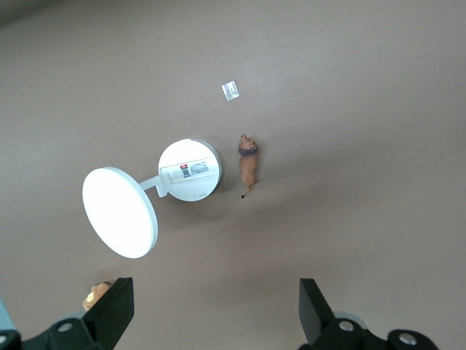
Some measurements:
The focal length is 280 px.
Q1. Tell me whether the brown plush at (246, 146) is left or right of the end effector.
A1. right

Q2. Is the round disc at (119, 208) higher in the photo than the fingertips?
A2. yes

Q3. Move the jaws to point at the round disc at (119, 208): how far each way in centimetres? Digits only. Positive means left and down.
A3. 12.6, -1.2

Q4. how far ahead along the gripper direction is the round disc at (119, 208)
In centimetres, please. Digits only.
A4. 16.7

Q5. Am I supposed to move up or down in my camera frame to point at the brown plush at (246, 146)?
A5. up

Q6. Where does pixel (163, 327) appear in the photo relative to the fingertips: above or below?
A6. below

